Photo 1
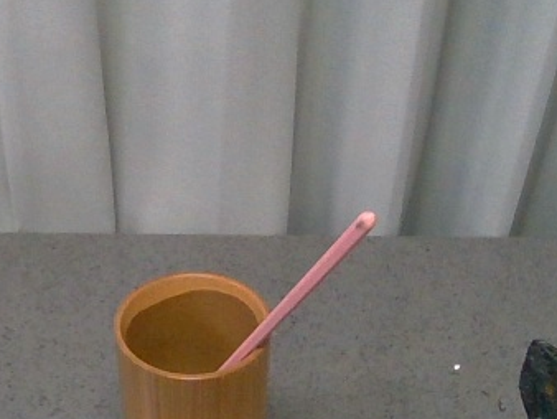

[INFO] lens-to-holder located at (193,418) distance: 32.2 centimeters.
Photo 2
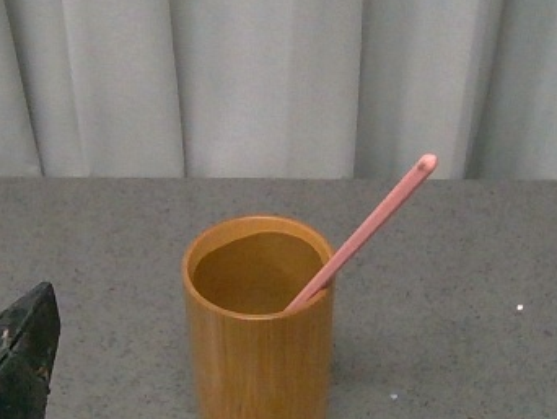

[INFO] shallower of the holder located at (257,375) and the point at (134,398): The holder located at (257,375).
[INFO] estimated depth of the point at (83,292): 50.9 centimeters.
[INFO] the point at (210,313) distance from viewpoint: 32.3 centimeters.
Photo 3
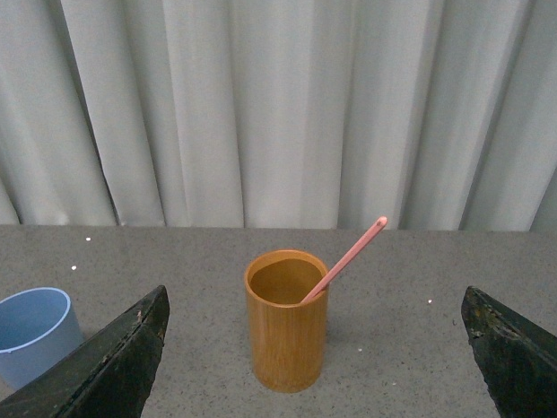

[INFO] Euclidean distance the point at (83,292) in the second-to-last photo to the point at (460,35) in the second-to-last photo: 39.1 centimeters.
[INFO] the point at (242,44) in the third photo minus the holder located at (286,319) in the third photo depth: 19.6 centimeters.
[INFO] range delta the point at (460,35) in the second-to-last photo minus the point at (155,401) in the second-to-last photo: 14.8 centimeters.
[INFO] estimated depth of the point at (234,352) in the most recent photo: 41.6 centimeters.
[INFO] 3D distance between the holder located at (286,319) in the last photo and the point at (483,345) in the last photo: 24.0 centimeters.
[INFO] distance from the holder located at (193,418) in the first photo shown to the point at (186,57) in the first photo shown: 33.1 centimeters.
